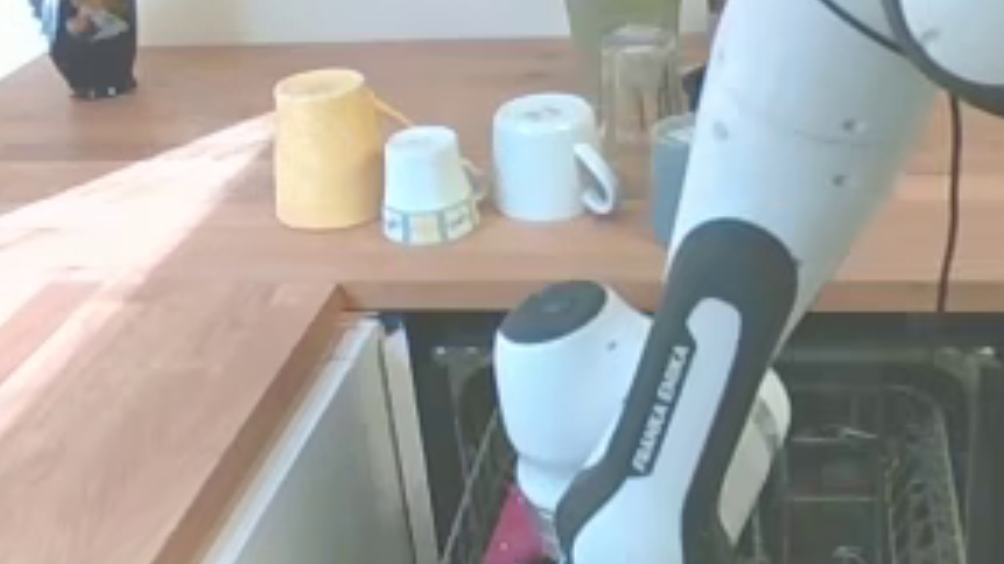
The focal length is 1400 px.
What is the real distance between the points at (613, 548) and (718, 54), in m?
0.270
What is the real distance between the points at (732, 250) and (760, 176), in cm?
3.8
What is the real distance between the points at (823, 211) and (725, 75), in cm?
8.1
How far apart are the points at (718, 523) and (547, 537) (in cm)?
18.9
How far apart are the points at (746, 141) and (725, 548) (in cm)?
22.3
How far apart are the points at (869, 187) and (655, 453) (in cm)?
17.6
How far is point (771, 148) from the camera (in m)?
0.666
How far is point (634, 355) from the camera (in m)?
0.824
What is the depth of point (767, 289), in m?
0.668
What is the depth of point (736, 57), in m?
0.684
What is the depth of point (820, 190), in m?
0.667
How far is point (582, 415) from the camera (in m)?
0.834
